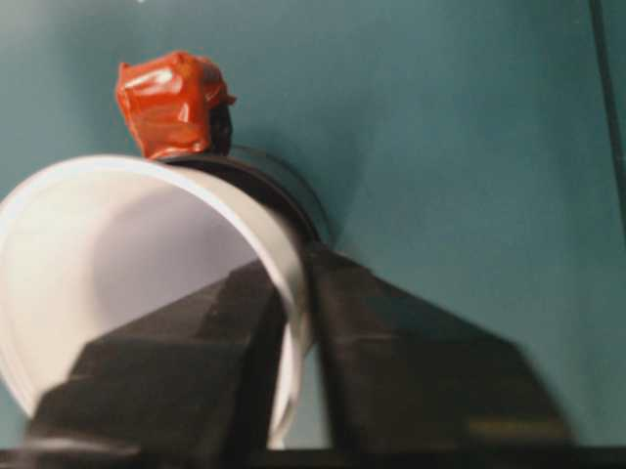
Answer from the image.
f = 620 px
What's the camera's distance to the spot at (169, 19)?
21.2 centimeters.
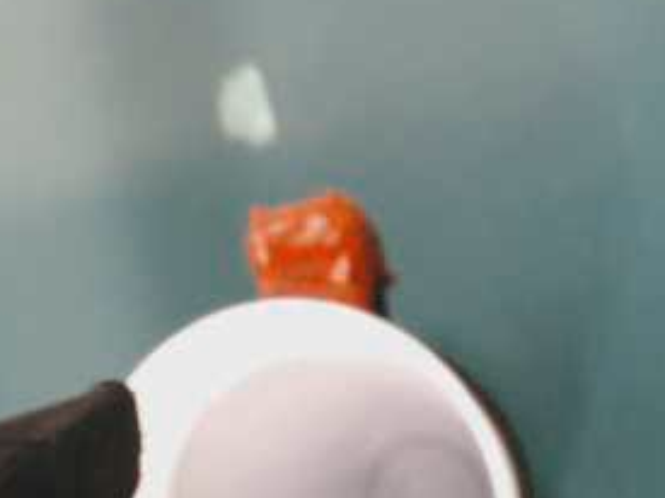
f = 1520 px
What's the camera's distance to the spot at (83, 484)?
11.1 centimeters.
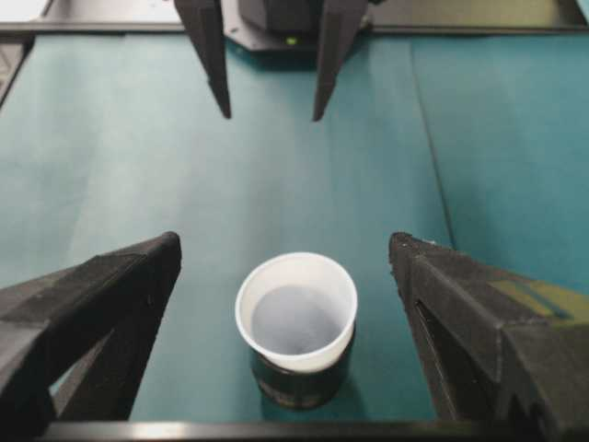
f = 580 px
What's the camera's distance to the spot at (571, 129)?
61.6 centimeters.
